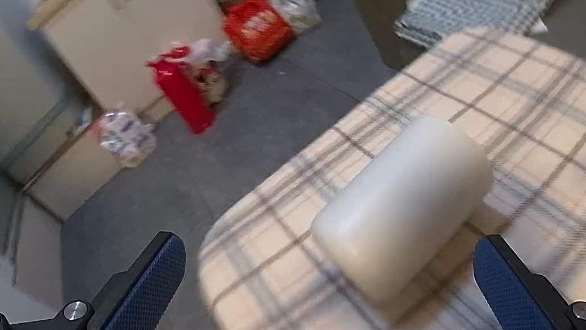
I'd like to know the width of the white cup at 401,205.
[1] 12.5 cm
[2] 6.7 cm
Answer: [2]
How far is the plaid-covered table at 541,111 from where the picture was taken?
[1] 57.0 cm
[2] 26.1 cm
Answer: [2]
